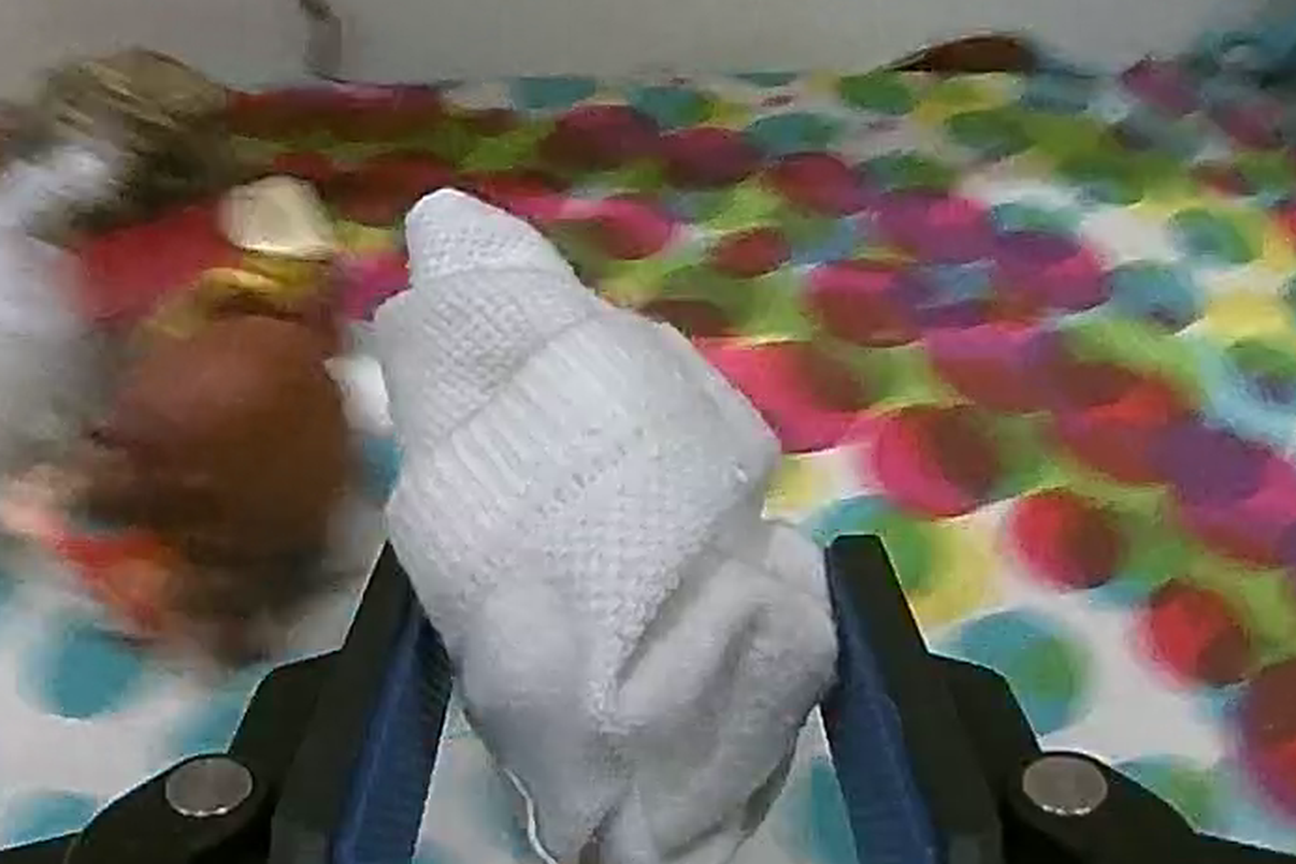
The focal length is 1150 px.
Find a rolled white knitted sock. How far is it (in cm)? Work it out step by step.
Pixel: (582, 500)
Edges: (419, 603), (779, 446)
Apparent size = √((779 − 419)² + (603 − 446)²) = 393 px
True size ≈ 3.6 cm
Depth = focal length × true size / apparent size = 1150 × 3.6 / 393 = 10.5 cm
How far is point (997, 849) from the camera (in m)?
0.071
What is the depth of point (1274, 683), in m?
0.164
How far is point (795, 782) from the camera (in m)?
0.159
